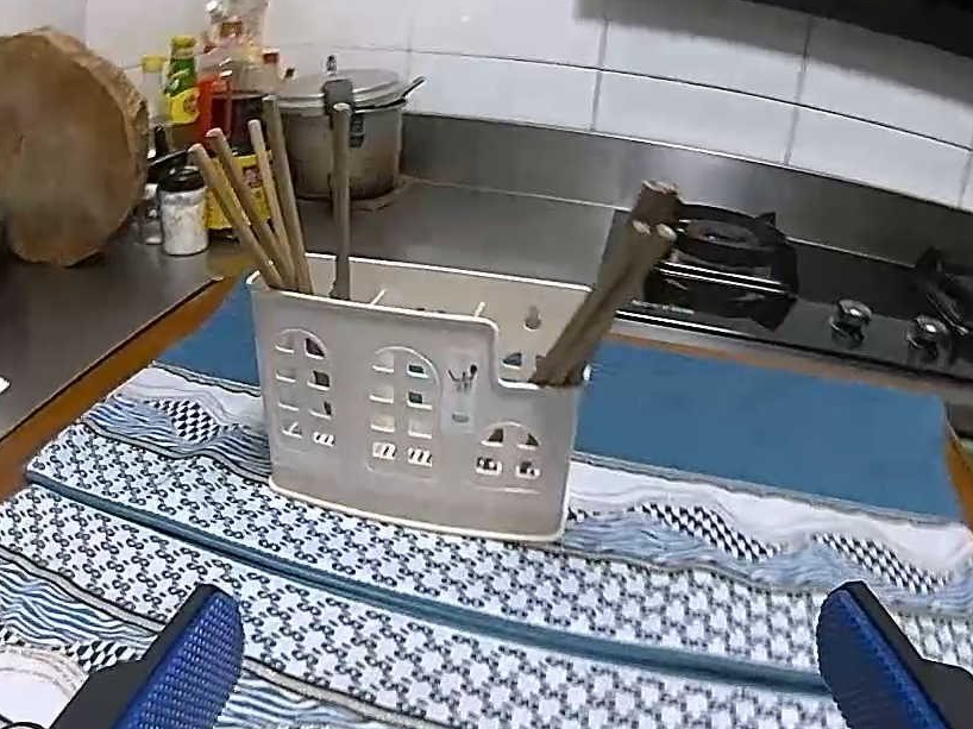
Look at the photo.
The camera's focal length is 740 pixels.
Q1. With the gripper at the image centre, which of its sides is less likely to bump the stove seen at (x=854, y=312), right or left?
A1. Left.

Q2. To check whether a tray fits between them, you run a ruler from the chopstick seen at (x=259, y=252) toward the stove seen at (x=854, y=312). Which way in the picture does it point, left or right?
A2. Right.

Q3. If a crop mistakenly cut the chopstick seen at (x=259, y=252) out of the photo, which half was kept, left or right?
A3. Right.

